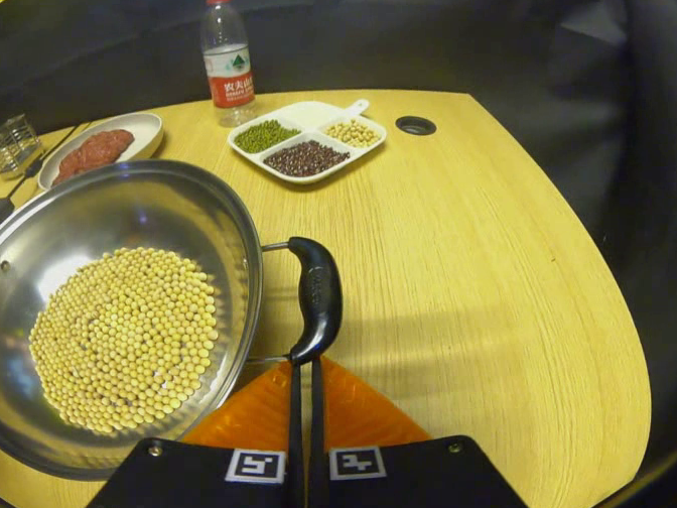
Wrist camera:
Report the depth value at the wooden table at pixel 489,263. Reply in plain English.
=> That's 248 mm.
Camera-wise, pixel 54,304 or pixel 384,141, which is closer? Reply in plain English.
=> pixel 54,304
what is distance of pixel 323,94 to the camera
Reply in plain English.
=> Estimated at 467 mm.
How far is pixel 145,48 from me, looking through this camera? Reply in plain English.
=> It's about 374 mm away.
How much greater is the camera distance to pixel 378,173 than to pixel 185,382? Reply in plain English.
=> Pixel 378,173 is farther by 154 mm.
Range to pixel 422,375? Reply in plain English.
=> Pixel 422,375 sits about 191 mm away.
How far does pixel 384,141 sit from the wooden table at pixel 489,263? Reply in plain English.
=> I get 213 mm.
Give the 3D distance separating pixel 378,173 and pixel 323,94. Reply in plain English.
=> Around 253 mm.
